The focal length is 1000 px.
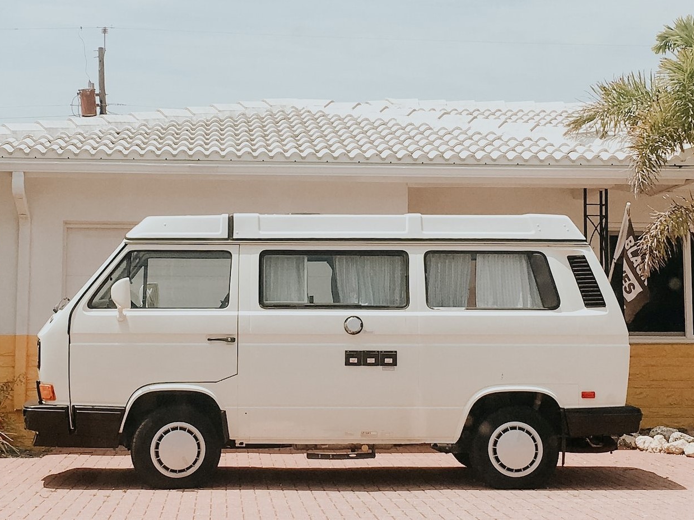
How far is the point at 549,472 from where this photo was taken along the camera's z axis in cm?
818

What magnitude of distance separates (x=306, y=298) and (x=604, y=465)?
358cm

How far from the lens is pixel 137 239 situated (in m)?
8.20

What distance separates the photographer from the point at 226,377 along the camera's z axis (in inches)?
317

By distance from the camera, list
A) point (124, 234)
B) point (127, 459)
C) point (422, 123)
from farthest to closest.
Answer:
point (422, 123) → point (124, 234) → point (127, 459)

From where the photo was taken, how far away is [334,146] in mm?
11594

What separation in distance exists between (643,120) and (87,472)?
21.5ft

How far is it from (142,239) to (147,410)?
1388 millimetres

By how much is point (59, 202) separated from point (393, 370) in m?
5.16

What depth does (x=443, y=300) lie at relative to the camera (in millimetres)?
8288

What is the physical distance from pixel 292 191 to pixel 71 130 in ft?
10.4

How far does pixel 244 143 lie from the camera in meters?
12.0

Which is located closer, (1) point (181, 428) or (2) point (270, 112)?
(1) point (181, 428)

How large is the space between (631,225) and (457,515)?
5.57 m

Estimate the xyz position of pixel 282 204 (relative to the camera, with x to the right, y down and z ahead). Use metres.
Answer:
(-0.74, -0.64, 11.58)

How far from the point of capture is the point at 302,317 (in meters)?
8.12

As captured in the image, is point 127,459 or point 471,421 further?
point 127,459

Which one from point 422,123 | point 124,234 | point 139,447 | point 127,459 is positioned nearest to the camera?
point 139,447

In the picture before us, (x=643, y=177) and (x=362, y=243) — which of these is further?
(x=643, y=177)

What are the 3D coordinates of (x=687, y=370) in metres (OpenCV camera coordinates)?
(4.05, 1.32, 11.92)

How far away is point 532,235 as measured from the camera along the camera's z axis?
8.40 meters

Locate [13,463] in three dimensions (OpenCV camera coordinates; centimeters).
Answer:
(-324, 198, 976)

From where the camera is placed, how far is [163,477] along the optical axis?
7987 millimetres
